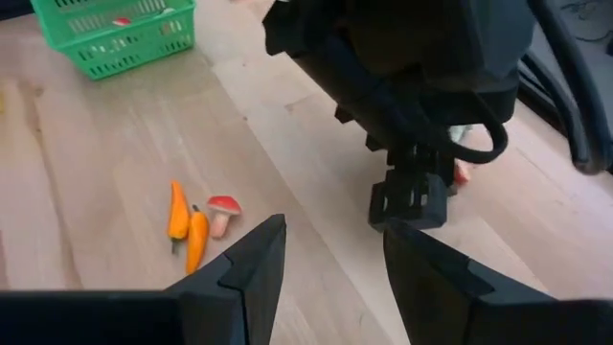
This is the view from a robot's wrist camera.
Q: Let me know the depth of the spot at <183, 144>. Answer in mm.
A: Roughly 318 millimeters
Q: What's the straight distance from the spot at <536, 219> over to the spot at <3, 287> in mm?
A: Roughly 461 millimeters
Q: How far off is the spot at <350, 266> from whoever took this picture in mm?
A: Roughly 263 millimeters
Q: Quick one: depth of the spot at <3, 287> in mm?
A: Roughly 241 millimeters
Q: In terms of distance from the camera, by what margin does the spot at <399, 63> exceed the spot at <234, 253> in mm?
A: Roughly 85 millimeters
Q: Quick one: depth of the spot at <536, 219> in mm?
A: Roughly 293 millimeters
